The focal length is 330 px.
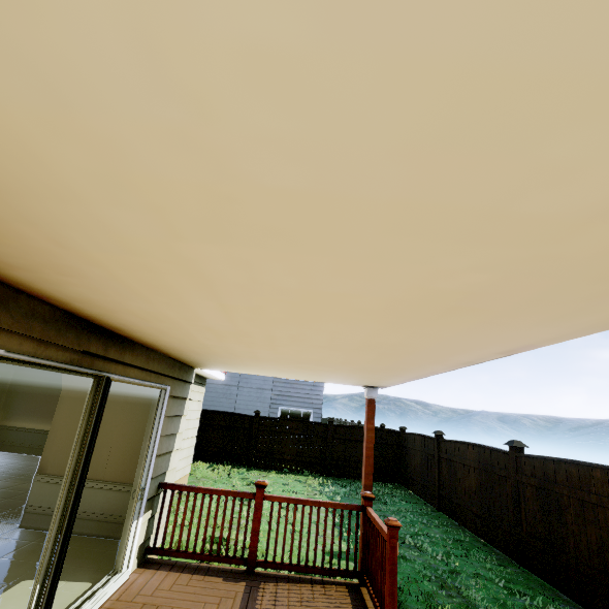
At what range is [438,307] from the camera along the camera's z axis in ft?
4.91

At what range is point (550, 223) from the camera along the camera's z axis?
845 mm

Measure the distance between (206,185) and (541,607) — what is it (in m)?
7.19

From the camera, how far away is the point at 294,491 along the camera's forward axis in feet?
32.9

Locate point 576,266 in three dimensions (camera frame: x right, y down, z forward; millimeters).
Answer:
(838, -115, 1038)

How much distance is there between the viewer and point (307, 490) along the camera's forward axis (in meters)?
10.3

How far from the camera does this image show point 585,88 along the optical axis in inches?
20.5

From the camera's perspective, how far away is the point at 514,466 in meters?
6.75

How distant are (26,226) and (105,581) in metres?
4.07

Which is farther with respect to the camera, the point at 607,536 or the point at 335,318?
the point at 607,536

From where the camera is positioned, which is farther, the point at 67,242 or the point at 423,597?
the point at 423,597

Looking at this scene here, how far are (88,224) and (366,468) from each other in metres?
4.92

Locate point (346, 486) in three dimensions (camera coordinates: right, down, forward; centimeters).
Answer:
(148, 646, 1159)

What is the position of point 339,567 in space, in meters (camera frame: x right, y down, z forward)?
(0.44, 3.33, 4.12)

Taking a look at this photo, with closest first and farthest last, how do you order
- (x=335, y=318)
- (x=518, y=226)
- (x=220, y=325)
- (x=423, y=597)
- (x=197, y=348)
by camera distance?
1. (x=518, y=226)
2. (x=335, y=318)
3. (x=220, y=325)
4. (x=197, y=348)
5. (x=423, y=597)

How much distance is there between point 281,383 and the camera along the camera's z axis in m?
19.5

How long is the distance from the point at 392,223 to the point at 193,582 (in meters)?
4.63

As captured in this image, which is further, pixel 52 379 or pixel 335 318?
pixel 52 379

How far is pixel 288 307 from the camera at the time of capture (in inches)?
67.7

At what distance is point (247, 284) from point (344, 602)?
4.13 metres

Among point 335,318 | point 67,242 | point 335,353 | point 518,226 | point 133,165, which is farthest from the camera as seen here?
point 335,353

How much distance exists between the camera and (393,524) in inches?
127

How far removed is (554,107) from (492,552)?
899 cm
